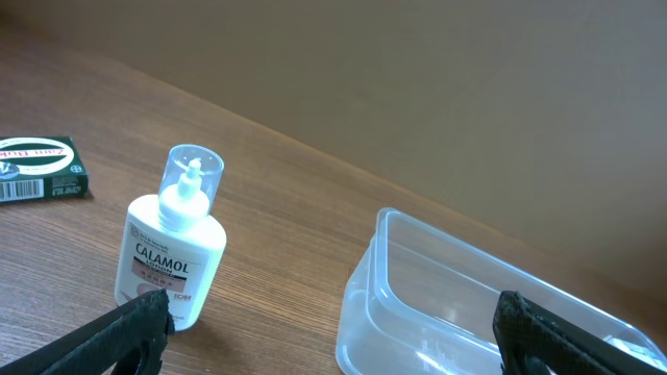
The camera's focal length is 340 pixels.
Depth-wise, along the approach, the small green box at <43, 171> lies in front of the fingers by 18.3 cm.
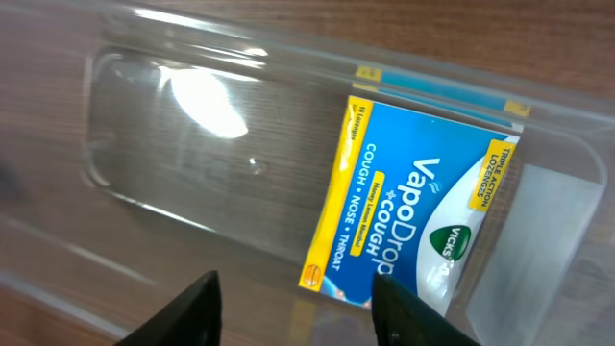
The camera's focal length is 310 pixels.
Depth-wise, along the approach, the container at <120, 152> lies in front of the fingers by 14.7 cm.
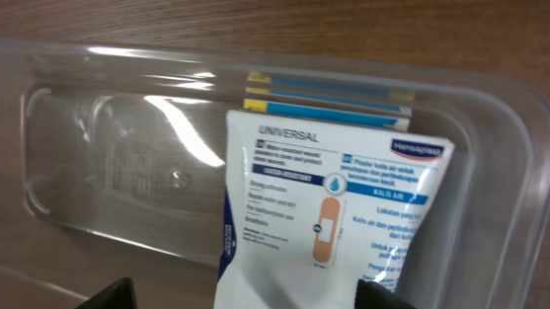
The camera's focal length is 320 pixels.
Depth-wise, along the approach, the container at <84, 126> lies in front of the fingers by 16.1 cm.
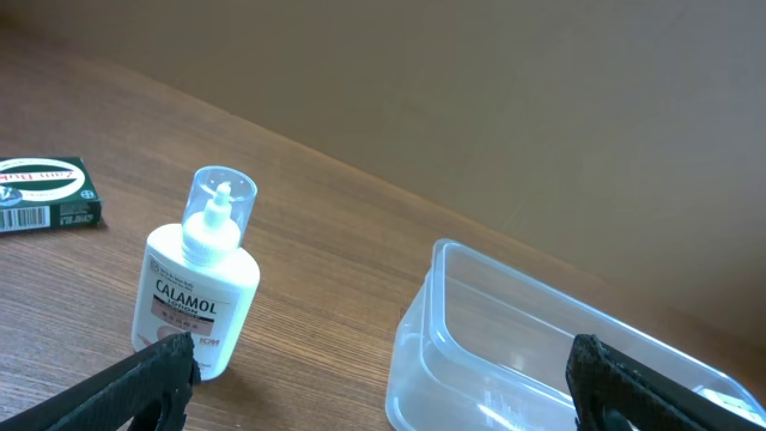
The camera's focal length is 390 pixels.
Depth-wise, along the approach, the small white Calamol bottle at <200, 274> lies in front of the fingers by 9.0 cm.
